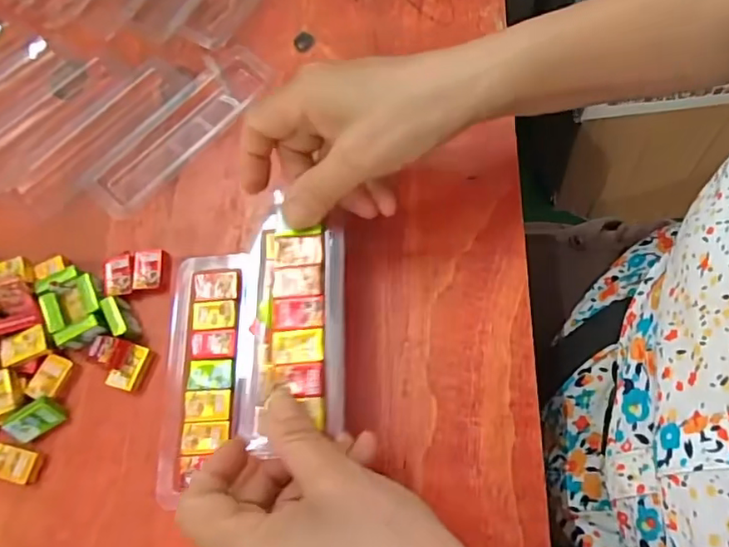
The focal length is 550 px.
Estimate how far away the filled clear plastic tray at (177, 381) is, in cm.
31.2
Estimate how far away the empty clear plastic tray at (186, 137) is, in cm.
36.8
